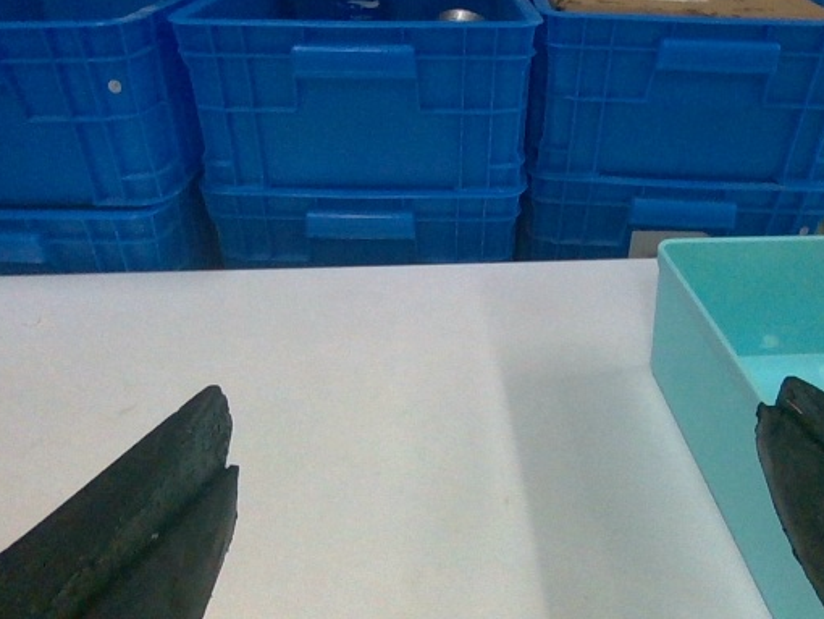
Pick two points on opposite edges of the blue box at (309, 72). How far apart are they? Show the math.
Real span ~ 29.0 cm
Edges: (190, 71), (527, 74)
Apparent span = sqrt((527 - 190)**2 + (74 - 71)**2) = 337 px
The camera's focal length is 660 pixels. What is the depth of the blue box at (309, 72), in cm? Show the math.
Depth = focal length * real span / apparent span = 660 * 29.0 / 337 = 56.8 cm
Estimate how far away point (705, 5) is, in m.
0.703
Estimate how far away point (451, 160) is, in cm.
60.9
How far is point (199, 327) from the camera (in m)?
0.523
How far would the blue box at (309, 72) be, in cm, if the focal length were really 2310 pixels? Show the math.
Depth = focal length * real span / apparent span = 2310 * 29.0 / 337 = 198.8 cm
